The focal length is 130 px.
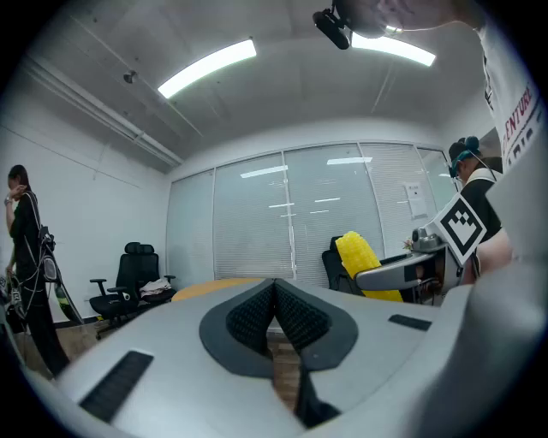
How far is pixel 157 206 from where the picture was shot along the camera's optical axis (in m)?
1.91

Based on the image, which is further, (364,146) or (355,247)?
(364,146)

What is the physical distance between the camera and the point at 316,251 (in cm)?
135.0

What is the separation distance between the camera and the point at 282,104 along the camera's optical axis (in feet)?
5.92

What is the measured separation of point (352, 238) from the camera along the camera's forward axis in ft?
0.58

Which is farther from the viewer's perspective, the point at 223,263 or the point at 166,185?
the point at 166,185

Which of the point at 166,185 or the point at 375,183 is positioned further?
the point at 166,185

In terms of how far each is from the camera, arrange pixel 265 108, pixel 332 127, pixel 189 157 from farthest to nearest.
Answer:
pixel 189 157, pixel 265 108, pixel 332 127

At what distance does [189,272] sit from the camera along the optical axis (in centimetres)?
168.7

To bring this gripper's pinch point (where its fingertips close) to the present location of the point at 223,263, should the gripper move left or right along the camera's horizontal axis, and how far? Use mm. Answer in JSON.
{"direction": "left", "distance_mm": 669}

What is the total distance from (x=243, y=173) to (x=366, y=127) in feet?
6.38

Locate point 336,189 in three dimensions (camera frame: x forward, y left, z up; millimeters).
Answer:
(1413, -738, 325)

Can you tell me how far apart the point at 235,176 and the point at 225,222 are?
2.199 feet

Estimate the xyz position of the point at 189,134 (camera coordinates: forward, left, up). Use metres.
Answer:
(2.109, 1.711, 1.693)

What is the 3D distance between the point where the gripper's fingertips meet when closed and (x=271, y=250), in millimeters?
1403

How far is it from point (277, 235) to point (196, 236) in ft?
4.02

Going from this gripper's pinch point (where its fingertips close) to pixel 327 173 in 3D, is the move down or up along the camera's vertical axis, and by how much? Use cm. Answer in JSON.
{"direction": "up", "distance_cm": 59.2}

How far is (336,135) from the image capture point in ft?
4.98

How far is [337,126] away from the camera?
5.039 feet

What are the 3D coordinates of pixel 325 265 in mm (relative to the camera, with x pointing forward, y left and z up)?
(1233, -542, -503)

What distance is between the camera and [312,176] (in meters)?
1.50

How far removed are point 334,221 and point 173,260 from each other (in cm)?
249.7

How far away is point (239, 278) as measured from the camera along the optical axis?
1.46m

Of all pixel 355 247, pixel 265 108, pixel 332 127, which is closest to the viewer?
pixel 355 247

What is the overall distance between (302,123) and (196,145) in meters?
1.96

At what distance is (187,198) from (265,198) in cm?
135.4

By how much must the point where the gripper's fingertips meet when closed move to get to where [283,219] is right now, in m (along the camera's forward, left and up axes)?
(1.387, -0.115, 0.026)
